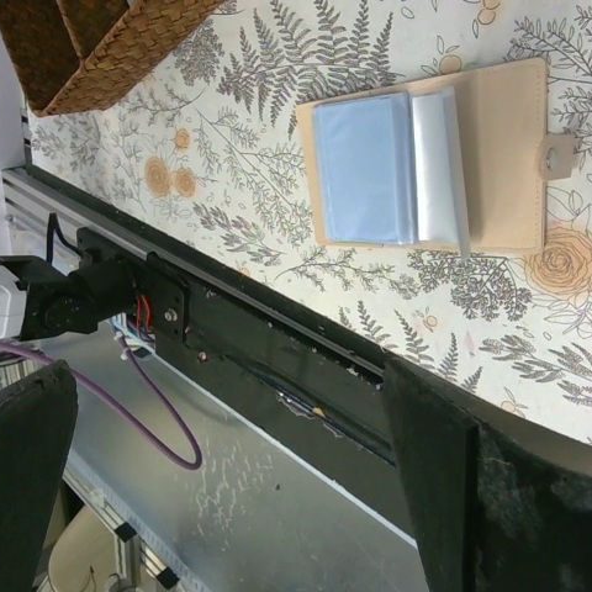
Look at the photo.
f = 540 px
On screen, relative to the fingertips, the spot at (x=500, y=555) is lower.
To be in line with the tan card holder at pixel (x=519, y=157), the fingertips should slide 15.6 cm to the right.
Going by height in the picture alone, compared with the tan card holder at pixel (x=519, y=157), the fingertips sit lower.
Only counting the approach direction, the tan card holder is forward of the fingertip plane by 16.2 cm.
